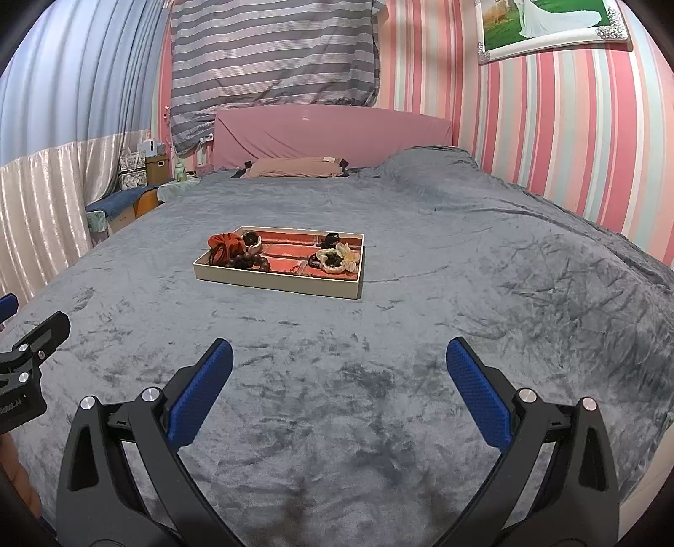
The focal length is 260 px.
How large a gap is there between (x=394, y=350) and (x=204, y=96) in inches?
91.73

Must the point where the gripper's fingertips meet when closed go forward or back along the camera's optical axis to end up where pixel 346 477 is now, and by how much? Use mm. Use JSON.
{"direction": "forward", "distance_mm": 56}

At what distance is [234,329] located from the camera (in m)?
0.357

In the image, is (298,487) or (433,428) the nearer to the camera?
(298,487)

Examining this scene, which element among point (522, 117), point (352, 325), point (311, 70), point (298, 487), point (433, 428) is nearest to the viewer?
point (298, 487)

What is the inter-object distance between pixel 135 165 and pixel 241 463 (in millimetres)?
2332

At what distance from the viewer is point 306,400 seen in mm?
267

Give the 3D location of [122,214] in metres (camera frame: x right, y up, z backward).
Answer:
(-1.613, 0.397, -1.430)

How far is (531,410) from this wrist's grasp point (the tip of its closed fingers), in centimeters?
9.6

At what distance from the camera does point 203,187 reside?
4.215 feet

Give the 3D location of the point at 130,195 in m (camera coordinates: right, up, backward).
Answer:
(-1.605, 0.561, -1.489)

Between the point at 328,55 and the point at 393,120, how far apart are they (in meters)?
0.770

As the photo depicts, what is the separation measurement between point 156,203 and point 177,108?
866 millimetres

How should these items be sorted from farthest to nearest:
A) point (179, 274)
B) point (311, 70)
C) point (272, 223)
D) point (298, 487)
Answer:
1. point (311, 70)
2. point (272, 223)
3. point (179, 274)
4. point (298, 487)

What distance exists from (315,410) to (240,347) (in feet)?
0.450

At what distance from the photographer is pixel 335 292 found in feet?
1.477

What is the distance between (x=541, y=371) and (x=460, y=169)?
151.3cm

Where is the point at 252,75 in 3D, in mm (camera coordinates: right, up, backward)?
(-683, 1536, -1587)

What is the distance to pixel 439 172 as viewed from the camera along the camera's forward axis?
4.425 ft

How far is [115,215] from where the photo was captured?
1.329 metres

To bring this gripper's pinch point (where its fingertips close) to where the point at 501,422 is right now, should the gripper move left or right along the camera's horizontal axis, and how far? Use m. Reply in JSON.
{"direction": "right", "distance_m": 0.050}

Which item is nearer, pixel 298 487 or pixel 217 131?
pixel 298 487

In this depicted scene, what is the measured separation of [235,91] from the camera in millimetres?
1643

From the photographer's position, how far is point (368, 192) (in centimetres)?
124.9

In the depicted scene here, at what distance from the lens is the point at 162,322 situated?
353mm

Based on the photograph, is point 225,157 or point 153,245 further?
point 225,157

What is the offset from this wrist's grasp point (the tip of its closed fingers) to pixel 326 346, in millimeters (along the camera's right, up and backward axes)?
(-16, -72, -217)
